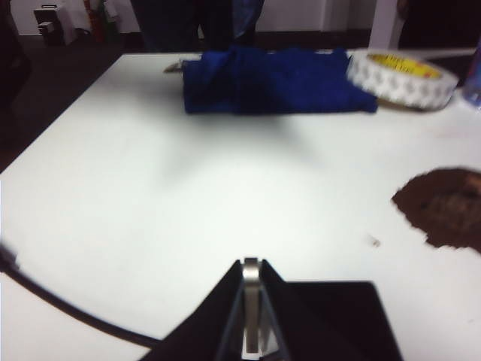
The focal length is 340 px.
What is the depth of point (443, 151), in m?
0.293
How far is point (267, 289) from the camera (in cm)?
8.0
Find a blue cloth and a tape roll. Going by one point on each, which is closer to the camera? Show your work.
Blue cloth: at (239, 80), depth ≈ 37.5 cm
Tape roll: at (401, 79), depth ≈ 33.2 cm
Comparison: 33.2 < 37.5
Closer: tape roll
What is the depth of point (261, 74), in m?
0.392
